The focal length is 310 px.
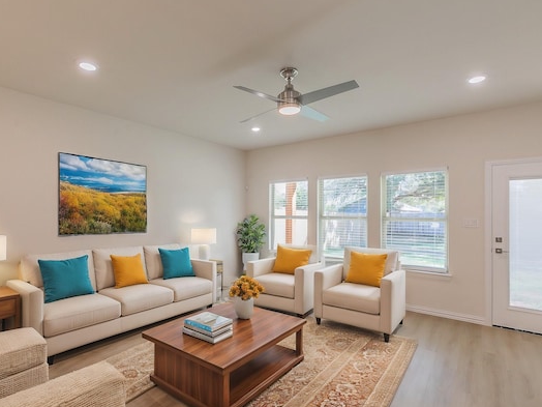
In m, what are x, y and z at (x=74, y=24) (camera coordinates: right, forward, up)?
(-1.38, 2.13, 1.25)

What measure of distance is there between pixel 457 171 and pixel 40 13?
462cm

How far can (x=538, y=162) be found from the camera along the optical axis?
3717 mm

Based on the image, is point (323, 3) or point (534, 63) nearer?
point (323, 3)

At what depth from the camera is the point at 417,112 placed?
13.3 ft

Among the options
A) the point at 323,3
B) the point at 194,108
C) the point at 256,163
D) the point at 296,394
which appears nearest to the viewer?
the point at 323,3

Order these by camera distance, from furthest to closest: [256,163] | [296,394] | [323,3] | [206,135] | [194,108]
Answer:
[256,163] > [206,135] > [194,108] > [296,394] > [323,3]

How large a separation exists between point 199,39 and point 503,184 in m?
3.86

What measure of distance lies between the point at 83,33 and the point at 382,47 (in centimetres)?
227

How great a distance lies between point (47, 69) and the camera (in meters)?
2.78

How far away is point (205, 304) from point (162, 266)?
794 mm

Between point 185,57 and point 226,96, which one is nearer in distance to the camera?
point 185,57

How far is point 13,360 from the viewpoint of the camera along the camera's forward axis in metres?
1.92

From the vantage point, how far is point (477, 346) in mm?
3295

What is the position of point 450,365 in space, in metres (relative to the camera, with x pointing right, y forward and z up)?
(1.63, 2.87, -1.48)

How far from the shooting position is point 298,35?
2.32 metres

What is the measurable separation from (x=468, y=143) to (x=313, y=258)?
8.27 feet

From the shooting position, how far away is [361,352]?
310cm

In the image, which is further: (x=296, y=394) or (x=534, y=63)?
(x=534, y=63)

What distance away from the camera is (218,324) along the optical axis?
242 cm

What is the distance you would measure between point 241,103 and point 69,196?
236cm

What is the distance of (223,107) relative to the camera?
12.4 feet

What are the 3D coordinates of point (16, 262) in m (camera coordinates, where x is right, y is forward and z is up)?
(-2.76, 3.22, -0.64)
